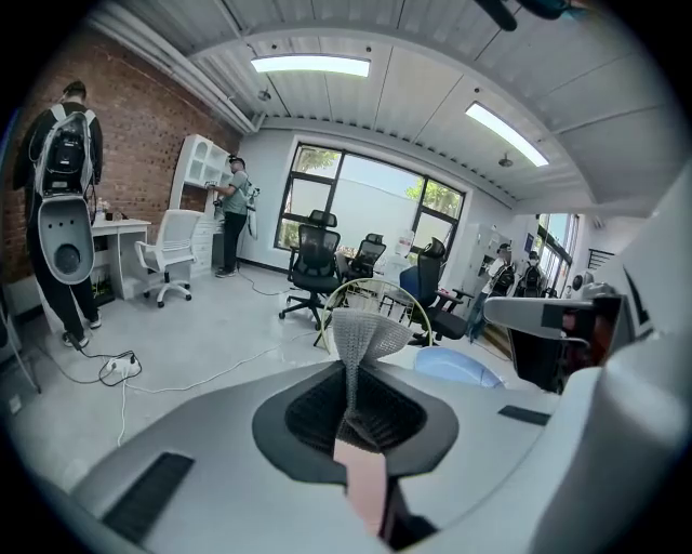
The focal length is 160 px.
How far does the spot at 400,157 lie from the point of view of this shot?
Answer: 2.38 metres
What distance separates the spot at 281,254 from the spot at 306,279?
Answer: 1.65 metres
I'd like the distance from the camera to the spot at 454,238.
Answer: 2.92 metres
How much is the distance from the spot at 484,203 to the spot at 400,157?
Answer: 1.91 metres
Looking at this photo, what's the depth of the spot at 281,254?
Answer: 2.88 metres
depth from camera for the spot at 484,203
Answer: 2.51 metres
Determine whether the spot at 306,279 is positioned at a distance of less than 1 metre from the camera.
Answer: no
